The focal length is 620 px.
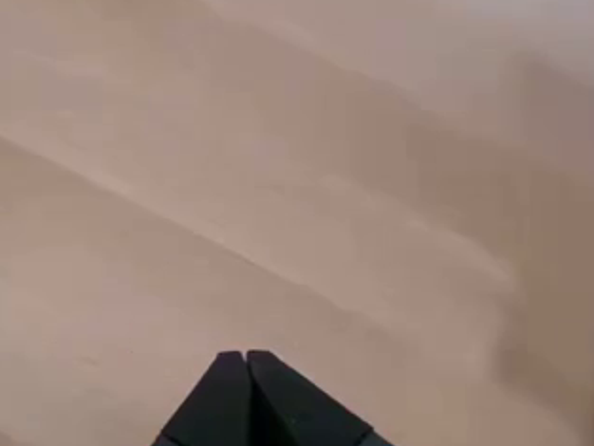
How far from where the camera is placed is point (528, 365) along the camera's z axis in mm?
249

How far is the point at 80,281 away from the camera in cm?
21.8

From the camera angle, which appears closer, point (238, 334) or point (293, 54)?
point (238, 334)

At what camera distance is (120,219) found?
22.9 centimetres

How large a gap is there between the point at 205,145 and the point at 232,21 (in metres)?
0.060

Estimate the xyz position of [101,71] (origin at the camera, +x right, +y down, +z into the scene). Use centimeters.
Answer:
(-8.0, -6.2, 24.8)

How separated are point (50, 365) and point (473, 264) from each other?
16.7cm

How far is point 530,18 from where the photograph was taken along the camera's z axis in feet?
1.013

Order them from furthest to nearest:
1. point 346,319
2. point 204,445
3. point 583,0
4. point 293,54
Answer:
point 583,0 > point 293,54 > point 346,319 > point 204,445

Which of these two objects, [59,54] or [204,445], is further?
[59,54]

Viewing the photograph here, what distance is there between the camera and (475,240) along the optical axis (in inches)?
10.34

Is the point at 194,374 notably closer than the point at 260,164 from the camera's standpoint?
Yes

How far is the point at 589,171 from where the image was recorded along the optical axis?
28.7 centimetres

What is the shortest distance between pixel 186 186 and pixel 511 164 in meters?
0.137

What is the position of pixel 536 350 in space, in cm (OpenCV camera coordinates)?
(9.0, 4.9, 25.2)

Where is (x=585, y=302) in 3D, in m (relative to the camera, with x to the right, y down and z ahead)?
(0.112, 0.032, 0.265)

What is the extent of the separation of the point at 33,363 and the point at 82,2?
0.152m

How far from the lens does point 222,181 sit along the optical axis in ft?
0.803

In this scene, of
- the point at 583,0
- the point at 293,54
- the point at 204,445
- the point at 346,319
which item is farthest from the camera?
the point at 583,0

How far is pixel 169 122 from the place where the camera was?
0.814 feet

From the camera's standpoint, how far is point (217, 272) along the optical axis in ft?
0.760

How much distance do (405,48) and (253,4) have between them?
69mm

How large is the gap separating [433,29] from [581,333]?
143mm
